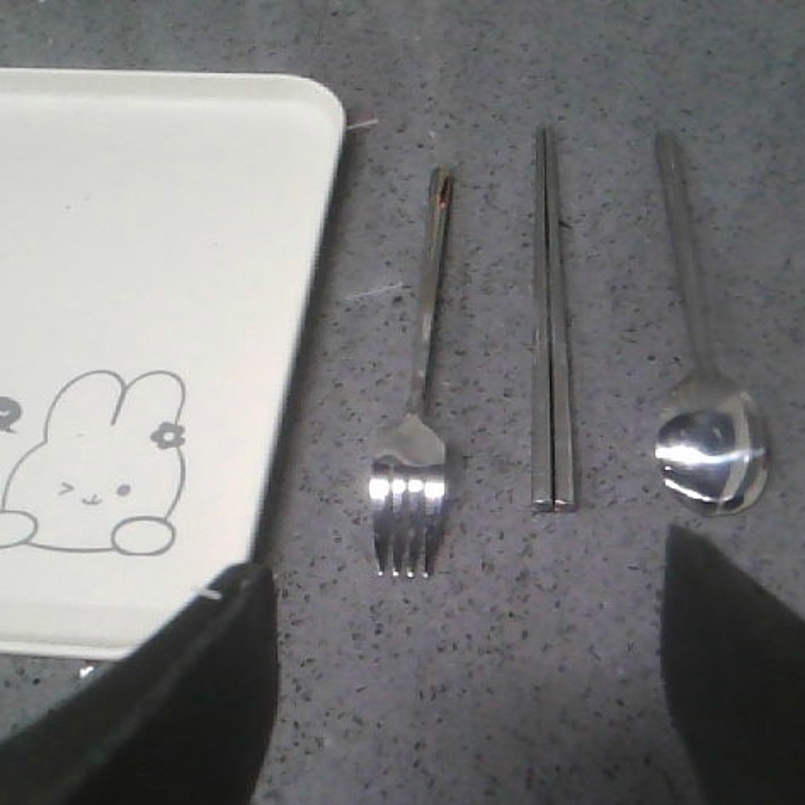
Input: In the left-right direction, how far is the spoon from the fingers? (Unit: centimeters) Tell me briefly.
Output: Something like 8.1 cm right.
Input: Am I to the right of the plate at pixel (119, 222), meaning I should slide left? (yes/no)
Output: Yes.
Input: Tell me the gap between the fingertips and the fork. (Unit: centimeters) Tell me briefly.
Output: The fingertips are 16.0 cm from the fork.
